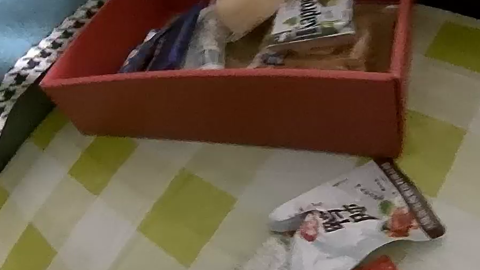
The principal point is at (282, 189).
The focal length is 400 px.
What would the coordinates of the white packet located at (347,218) be in the camera's reference frame (x right, y down, z forward), in cm?
=> (3.6, 1.3, 22.1)
